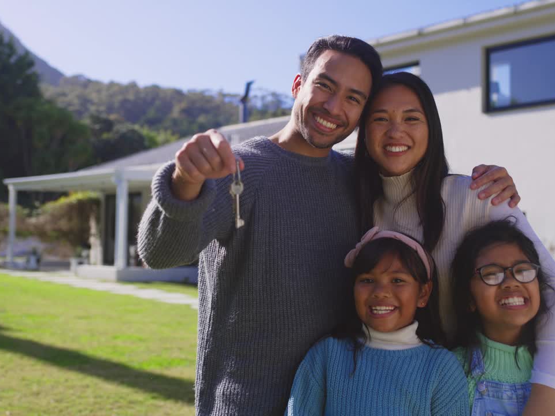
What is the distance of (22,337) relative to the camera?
23.3 feet

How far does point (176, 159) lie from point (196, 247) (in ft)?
0.86

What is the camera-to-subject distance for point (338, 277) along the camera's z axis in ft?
6.78

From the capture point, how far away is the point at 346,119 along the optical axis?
6.86 ft

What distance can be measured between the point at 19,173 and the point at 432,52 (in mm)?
36044

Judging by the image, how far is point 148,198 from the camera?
17465 millimetres

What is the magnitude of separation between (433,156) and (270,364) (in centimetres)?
95

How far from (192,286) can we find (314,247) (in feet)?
42.0

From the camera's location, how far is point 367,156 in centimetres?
232

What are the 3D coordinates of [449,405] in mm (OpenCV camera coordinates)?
(538, 617, 1858)

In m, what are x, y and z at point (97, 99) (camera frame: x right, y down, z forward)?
(-19.26, -11.64, 65.27)

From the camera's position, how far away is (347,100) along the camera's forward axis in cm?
209

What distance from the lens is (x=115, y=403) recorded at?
15.4 feet

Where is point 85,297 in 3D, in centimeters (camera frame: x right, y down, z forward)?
(-364, 170, 1154)

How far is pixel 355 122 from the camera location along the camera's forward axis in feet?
7.00

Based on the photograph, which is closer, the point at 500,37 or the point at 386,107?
the point at 386,107

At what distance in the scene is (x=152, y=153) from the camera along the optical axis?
2006 centimetres

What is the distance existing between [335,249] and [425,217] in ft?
1.22

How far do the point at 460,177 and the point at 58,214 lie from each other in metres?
20.2

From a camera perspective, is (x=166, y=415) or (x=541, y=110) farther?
(x=541, y=110)

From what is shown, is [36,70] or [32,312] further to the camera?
[36,70]

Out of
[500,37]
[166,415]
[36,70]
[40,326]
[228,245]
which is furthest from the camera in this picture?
[36,70]

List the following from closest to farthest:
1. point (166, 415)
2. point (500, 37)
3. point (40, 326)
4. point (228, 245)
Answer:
point (228, 245) → point (166, 415) → point (40, 326) → point (500, 37)
